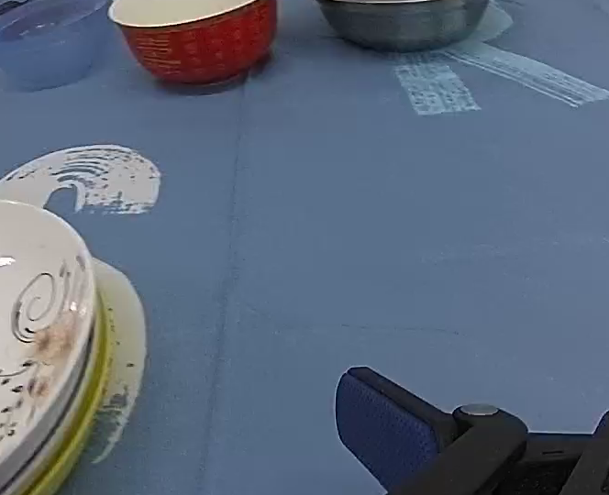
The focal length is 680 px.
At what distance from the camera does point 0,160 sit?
0.372m

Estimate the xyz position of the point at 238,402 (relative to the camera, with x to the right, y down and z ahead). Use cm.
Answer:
(-2.1, 5.1, 22.2)

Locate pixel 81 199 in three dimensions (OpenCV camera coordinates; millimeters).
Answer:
(-111, -24, 329)

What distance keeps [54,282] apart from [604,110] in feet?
0.923

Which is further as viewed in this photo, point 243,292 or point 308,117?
point 308,117

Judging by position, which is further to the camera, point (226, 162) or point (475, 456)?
point (226, 162)

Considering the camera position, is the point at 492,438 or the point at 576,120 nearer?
the point at 492,438

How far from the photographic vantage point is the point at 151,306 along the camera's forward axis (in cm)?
26.2

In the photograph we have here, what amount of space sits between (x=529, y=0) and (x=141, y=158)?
0.303 metres

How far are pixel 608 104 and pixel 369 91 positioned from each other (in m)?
0.135

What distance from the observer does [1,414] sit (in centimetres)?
20.2

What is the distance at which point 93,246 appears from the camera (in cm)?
29.7

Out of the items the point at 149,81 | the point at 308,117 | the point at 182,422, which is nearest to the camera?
the point at 182,422

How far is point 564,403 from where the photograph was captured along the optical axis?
20.6cm

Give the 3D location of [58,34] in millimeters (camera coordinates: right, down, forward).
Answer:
(-157, -140, 411)

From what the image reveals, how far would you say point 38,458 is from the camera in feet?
0.580

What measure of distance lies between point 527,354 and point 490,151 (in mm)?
123

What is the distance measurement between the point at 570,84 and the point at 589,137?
0.055m

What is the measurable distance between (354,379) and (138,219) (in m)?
0.202

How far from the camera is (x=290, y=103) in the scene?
1.241 ft

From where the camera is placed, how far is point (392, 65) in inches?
15.69

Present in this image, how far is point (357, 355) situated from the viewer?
0.233 metres

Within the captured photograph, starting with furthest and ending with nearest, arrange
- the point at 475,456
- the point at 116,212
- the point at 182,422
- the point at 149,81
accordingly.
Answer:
the point at 149,81 > the point at 116,212 > the point at 182,422 > the point at 475,456
